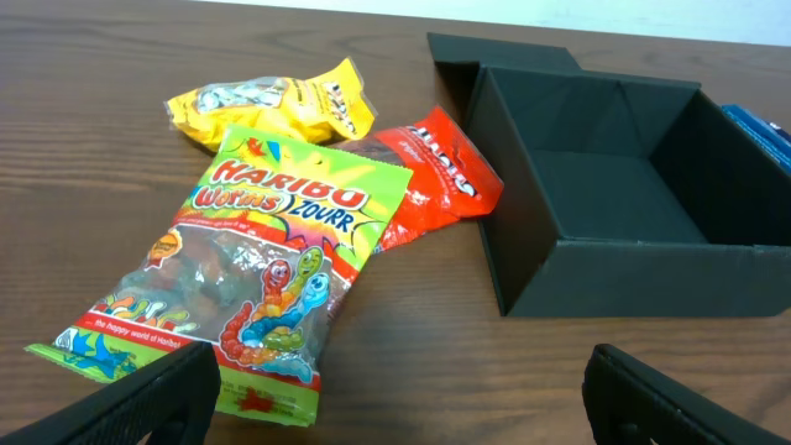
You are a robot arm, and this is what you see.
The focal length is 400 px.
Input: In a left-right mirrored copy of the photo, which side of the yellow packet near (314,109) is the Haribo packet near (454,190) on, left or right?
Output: Left
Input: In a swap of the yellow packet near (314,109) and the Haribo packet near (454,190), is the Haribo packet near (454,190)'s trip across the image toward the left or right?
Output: Left
